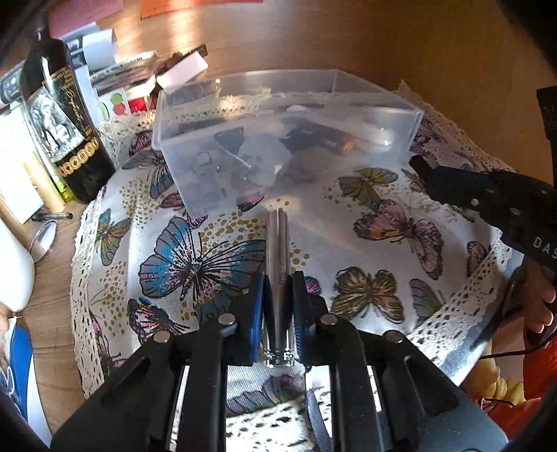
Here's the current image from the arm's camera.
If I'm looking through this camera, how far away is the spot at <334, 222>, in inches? 6.5 in
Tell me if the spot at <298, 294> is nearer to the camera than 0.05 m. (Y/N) N
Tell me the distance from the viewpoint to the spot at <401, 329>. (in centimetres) 11.0 cm
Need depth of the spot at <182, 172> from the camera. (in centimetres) 12.5 cm
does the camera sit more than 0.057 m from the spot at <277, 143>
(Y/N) Y
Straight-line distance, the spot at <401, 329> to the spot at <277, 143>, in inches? 6.0 in
